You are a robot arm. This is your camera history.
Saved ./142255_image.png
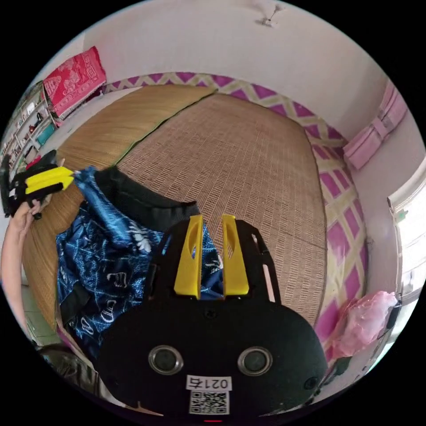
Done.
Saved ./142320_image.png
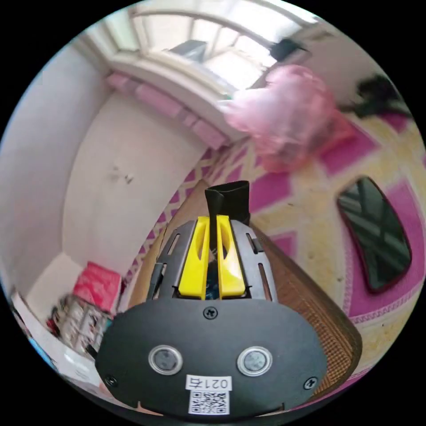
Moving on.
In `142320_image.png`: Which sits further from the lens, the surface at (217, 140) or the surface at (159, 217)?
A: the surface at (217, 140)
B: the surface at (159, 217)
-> B
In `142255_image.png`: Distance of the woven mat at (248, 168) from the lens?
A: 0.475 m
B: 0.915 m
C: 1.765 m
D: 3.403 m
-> A
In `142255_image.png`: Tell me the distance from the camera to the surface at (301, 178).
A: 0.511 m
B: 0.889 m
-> A
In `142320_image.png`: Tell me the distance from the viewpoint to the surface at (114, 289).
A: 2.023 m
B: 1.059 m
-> A
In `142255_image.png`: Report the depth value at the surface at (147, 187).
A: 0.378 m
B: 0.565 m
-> A
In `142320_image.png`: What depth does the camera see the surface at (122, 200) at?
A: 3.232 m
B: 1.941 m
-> B
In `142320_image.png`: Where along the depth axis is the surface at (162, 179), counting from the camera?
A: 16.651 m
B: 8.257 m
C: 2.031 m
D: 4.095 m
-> C
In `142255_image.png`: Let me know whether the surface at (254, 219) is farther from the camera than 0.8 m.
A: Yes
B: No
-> B
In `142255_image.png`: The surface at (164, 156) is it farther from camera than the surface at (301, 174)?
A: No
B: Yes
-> A
